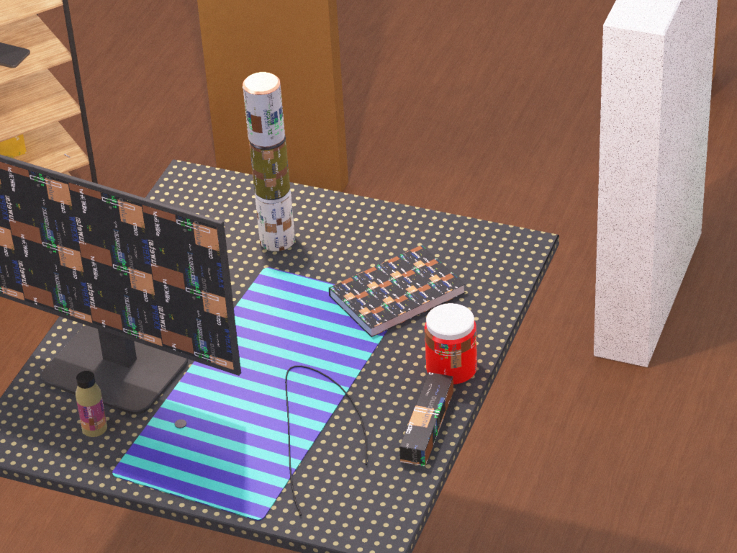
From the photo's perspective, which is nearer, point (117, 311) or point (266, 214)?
point (117, 311)

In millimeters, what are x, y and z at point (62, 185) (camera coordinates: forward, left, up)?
(3468, 502, 149)

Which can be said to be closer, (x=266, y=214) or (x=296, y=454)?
(x=296, y=454)

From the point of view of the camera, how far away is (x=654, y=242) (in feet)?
15.070

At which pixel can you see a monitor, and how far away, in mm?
(116,281), 3552 mm

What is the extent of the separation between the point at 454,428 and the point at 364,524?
261mm

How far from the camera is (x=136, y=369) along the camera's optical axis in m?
3.695

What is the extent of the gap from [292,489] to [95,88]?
255.4 cm

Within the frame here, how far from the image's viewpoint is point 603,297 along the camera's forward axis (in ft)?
15.539

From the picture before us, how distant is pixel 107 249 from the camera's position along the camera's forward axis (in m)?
3.512

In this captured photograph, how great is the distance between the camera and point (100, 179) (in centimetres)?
546.7

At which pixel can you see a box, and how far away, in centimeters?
[426, 419], 352.6 centimeters

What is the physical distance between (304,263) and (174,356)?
0.339 m

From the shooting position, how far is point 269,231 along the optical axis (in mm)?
3905

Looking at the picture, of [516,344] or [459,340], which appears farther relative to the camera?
[516,344]

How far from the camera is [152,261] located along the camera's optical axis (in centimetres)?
347.4

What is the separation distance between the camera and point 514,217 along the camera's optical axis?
207.34 inches

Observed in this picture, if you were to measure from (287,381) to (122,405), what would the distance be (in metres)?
0.286

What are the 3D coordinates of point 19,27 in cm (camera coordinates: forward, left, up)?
(517.0, 85.4, 60.8)
